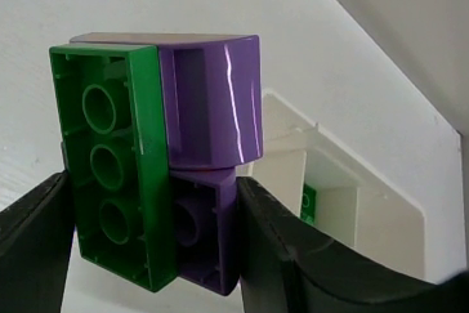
> Which is smaller in real life, the purple lego at x=206, y=232 or the green brick at x=108, y=85?
The purple lego.
> Which direction, right or left, gets the green brick at x=108, y=85 over to the purple lego at x=206, y=232?
Right.
> To put the green brick at x=108, y=85 at the purple lego at x=206, y=232, which way in the frame must it move? Answer with up or down.
Down.
